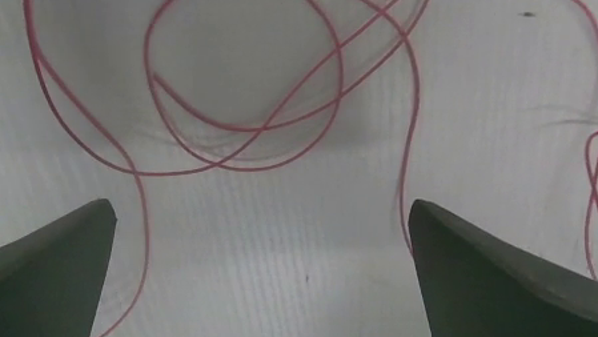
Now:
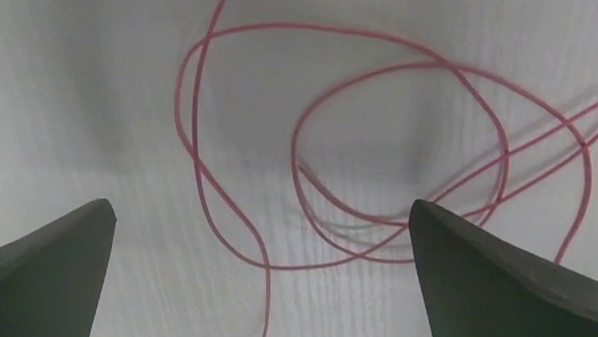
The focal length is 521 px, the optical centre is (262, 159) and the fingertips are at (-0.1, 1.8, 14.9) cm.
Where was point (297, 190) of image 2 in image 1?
[155, 101]
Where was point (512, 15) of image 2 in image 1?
out of view
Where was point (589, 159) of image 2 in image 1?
[411, 47]
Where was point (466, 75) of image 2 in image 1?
out of view
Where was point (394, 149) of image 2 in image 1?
[238, 52]
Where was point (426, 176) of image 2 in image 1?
[272, 76]
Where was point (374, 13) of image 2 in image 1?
out of view
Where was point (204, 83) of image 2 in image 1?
out of view
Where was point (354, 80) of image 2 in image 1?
out of view
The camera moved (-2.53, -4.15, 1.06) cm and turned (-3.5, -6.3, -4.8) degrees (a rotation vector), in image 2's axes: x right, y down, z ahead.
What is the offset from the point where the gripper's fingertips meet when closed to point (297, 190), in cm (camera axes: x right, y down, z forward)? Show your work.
In image 1: (155, 101)
Lens distortion: small
Without the rotation = (155, 101) rotated by (3.5, 6.3, 4.8) degrees = (219, 63)
Disparity in y = 63 − 190 = -127 px
Pixels from centre = 63 − 159 = -96 px
Depth = (focal length × move down − pixels from centre × move ahead) / disparity = (521 × (-4.15) − (-96) × 1.06) / (-127) = (-2162.15 − (-101.76)) / (-127) = -2060.39 / (-127) = 16.2 cm
Right of the camera = (x − centre x) × depth / focal length = (297 − 262) × 16.2 / 521 = 1.1 cm
Down from the camera = (y − centre y) × depth / focal length = (190 − 159) × 16.2 / 521 = 1.0 cm
Offset = (right, down, depth) − fingertips = (1.1, 1.0, 16.2) − (-0.1, 1.8, 14.9) = (1.2, -0.8, 1.3) cm
Between the fingers? maybe
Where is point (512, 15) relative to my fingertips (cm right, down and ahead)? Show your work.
In image 1: out of view, so can't triangulate
Estimated depth ≈ 13.2 cm
Right of the camera = (x − centre x) × depth / focal length = (512 − 262) × 13.2 / 521 = 6.3 cm
Down from the camera = (y − centre y) × depth / focal length = (15 − 159) × 13.2 / 521 = -3.6 cm
Offset = (right, down, depth) − fingertips = (6.3, -3.6, 13.2) − (-0.1, 1.8, 14.9) = (6.4, -5.4, -1.7) cm
Between the fingers? no
